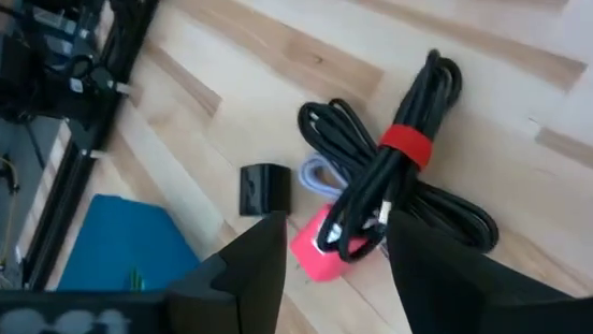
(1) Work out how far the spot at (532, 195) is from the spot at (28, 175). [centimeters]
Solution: 439.8 cm.
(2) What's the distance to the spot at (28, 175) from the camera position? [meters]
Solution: 3.552 m.
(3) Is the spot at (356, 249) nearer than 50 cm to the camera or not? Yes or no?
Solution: Yes.
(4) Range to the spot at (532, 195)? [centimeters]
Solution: 17.2 cm.
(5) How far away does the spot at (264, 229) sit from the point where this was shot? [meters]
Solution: 0.090 m.
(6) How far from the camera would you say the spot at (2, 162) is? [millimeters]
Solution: 4133 mm.
